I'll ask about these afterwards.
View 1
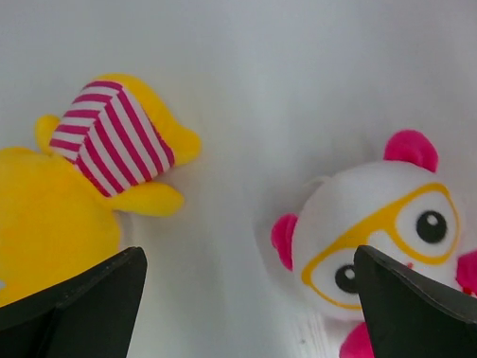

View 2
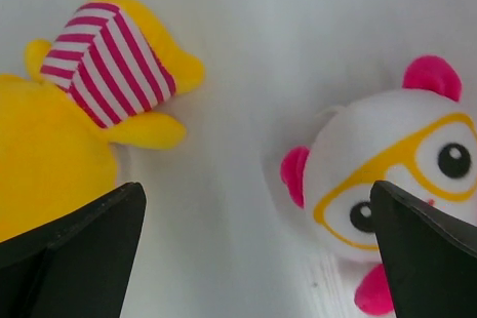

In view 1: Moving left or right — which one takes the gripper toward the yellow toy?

Left.

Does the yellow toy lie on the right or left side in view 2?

Left.

